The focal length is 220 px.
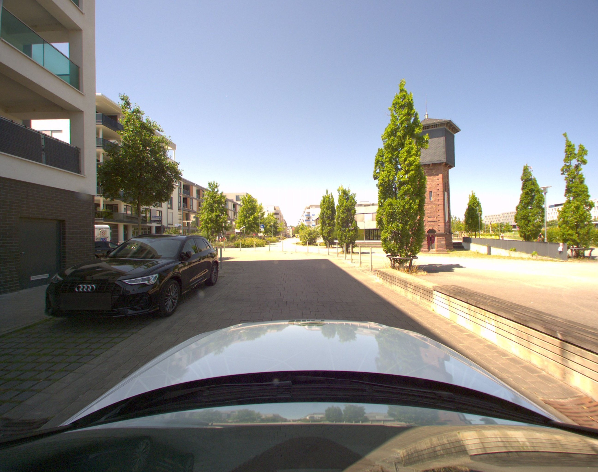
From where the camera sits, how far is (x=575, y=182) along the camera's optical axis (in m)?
12.4

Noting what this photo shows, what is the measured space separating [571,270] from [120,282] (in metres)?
15.4

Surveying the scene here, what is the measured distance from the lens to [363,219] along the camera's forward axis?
55117 mm

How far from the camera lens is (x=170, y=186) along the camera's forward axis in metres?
14.0

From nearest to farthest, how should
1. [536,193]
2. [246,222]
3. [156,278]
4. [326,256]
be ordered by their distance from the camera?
[156,278] → [326,256] → [536,193] → [246,222]

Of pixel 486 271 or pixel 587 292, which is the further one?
pixel 486 271

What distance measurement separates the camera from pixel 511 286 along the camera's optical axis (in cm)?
677

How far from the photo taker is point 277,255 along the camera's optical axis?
1738 centimetres

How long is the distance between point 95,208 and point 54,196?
149 cm

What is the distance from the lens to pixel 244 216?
39.2 metres

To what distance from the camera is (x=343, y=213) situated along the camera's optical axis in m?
18.0

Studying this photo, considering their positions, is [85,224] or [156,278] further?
[85,224]

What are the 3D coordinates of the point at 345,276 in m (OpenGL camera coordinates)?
(1.60, -1.53, -8.34)

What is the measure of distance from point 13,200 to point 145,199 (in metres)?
7.07

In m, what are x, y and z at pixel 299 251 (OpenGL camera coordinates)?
(-0.37, -1.55, -21.02)

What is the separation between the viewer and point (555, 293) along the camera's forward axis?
19.8ft

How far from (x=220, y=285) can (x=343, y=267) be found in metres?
5.46

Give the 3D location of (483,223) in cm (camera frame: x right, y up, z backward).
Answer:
(2891, 173, -3583)

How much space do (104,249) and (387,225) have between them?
346 inches

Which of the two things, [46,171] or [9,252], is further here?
[46,171]

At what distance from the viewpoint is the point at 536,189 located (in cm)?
1814

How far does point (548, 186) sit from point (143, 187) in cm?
2644

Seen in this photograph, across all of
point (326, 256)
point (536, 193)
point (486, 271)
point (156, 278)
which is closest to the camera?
point (156, 278)
